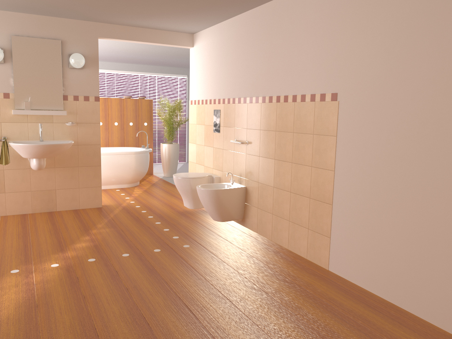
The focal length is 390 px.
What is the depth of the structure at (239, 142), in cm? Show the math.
Opposite edges: (230, 140), (248, 143)
Actual span ≈ 19.8 cm
Span in pixels = √((248 - 230)² + (143 - 140)²) = 18 px
Distance = focal length · actual span / span in pixels = 390 · 19.8 / 18 = 429.0 cm
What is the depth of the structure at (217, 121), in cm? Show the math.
Opposite edges: (216, 109), (216, 132)
Actual span ≈ 28.1 cm
Span in pixels = 132 - 109 = 23 px
Distance = focal length · actual span / span in pixels = 390 · 28.1 / 23 = 476.5 cm
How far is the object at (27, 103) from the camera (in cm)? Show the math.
Opposite edges: (29, 96), (29, 110)
Actual span ≈ 14.9 cm
Span in pixels = 110 - 96 = 14 px
Distance = focal length · actual span / span in pixels = 390 · 14.9 / 14 = 415.1 cm
